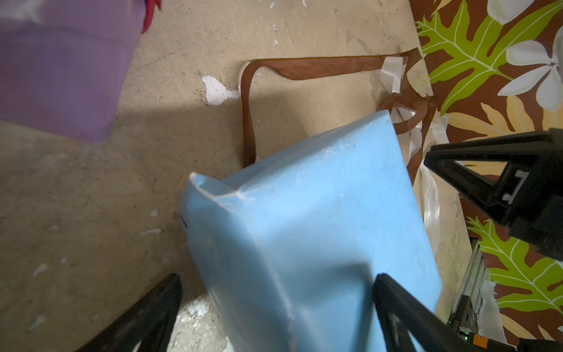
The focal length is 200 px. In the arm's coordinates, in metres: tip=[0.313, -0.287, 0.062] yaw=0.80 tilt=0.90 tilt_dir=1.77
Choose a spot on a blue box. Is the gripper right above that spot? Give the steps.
Blue box: at (304, 213)
Spot straight below the gripper: (280, 285)
Offset right in the picture ≈ -0.006 m, ignoring height (the point only appears right of the landing spot because of the viewpoint)
Offset up in the picture ≈ 0.030 m
Picture right, in the arm's axes = (cos(yaw), sin(yaw)) = (cos(0.80), sin(0.80)) = (0.697, 0.717)
Picture up, in the arm's axes = (-sin(yaw), cos(yaw)) = (-0.717, 0.697)
Move = offset right × picture right + offset up × picture up = -0.006 × (0.697, 0.717) + 0.030 × (-0.717, 0.697) = (-0.026, 0.017) m
Target = tip + move = (0.313, -0.287) + (-0.026, 0.017) = (0.287, -0.270) m
Distance to move = √((-0.026)² + 0.017²) = 0.031 m
Lined up (within 0.02 m)? 0.031 ≥ 0.02, so no
